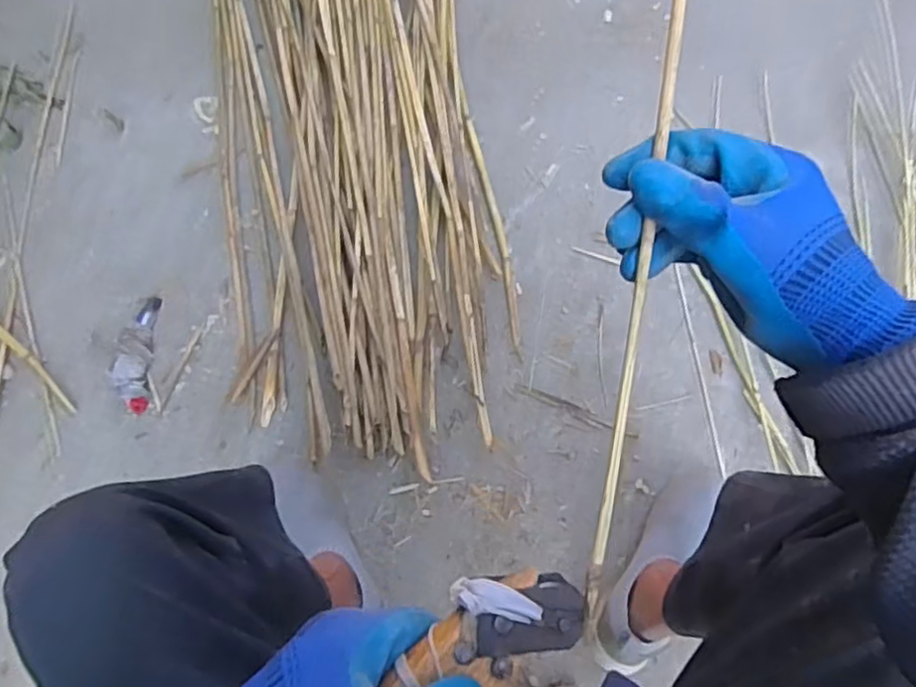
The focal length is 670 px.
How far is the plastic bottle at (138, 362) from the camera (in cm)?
93.0
